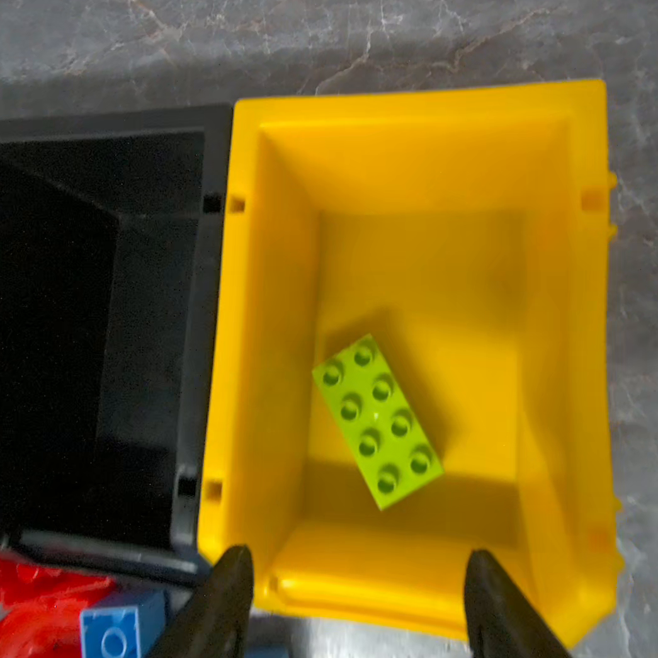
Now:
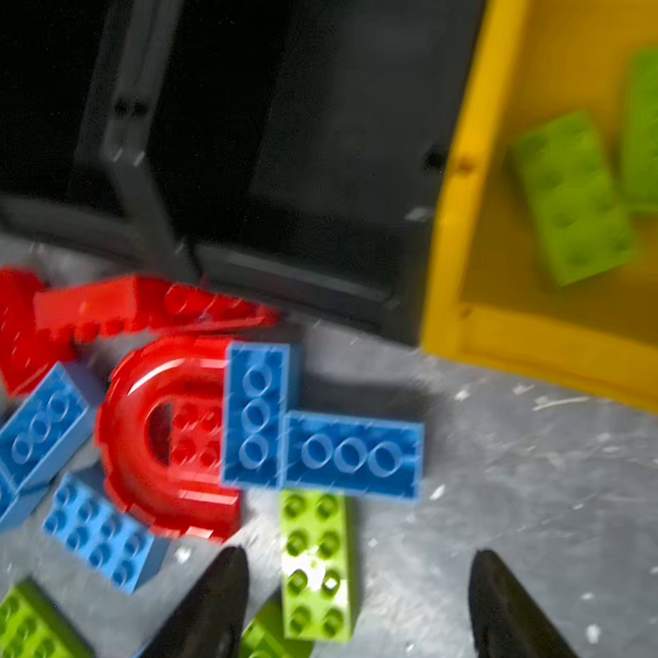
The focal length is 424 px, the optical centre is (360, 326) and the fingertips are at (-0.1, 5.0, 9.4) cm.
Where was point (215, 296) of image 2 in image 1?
[58, 569]
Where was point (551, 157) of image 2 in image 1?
[347, 384]
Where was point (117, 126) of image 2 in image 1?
out of view
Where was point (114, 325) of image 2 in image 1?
out of view
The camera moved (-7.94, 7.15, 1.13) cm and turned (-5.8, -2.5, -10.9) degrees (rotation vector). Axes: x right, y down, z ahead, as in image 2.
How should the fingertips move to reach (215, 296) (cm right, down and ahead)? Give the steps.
Same point in image 1: (58, 569)
Lens distortion: small, but non-square pixels can throw off triangulation
Depth by eye ≈ 21.0 cm
Right of the camera = (x − centre x) × depth ÷ focal length = (215 − 360) × 21.0 ÷ 424 = -7.2 cm
Down from the camera = (y − centre y) × depth ÷ focal length = (296 − 326) × 21.0 ÷ 424 = -1.5 cm
From the fingertips = (right, down, depth) − fingertips = (-7.2, -1.5, 21.0) − (-0.1, 5.0, 9.4) = (-7.1, -6.5, 11.6) cm
Between the fingers? no
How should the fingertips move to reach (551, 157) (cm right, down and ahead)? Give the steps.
Same point in image 1: (347, 384)
Lens distortion: small
Without the rotation = (347, 384) rotated by (5.8, 2.5, 10.9) degrees = (359, 339)
Shift in x = 359 − 551 = -192 px
Pixels from centre = 359 − 360 = -1 px
Depth = (focal length × move right − pixels from centre × move ahead) ÷ shift = (424 × (-7.94) − (-1) × 1.13) ÷ (-192) = (-3366.56 − (-1.13)) ÷ (-192) = -3365.43 ÷ (-192) = 17.5 cm
Right of the camera ≈ 8.0 cm
Down from the camera ≈ -6.6 cm
From the fingertips = (right, down, depth) − fingertips = (8.0, -6.6, 17.5) − (-0.1, 5.0, 9.4) = (8.1, -11.6, 8.1) cm
Between the fingers? no
